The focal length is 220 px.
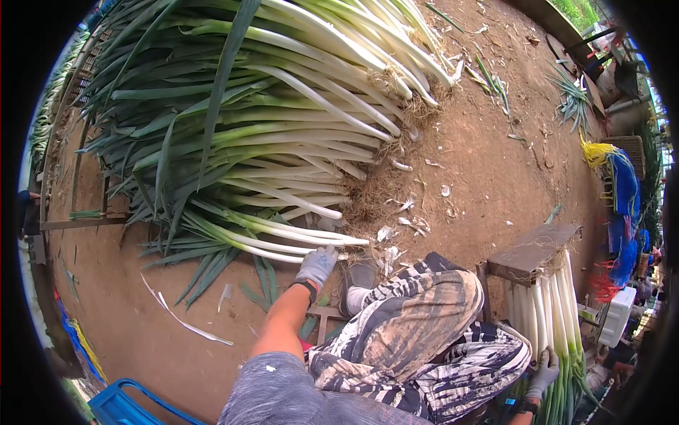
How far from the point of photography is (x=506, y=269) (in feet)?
1.32

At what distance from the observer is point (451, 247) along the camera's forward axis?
0.66 metres

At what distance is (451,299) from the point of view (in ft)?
0.99

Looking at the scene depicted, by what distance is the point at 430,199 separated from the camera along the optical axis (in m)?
0.66

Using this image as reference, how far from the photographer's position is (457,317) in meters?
0.29

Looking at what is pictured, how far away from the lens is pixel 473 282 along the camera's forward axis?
312 mm

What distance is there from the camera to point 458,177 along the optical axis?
0.66 metres

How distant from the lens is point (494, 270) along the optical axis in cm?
45.1

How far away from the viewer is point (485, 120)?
66.1 cm
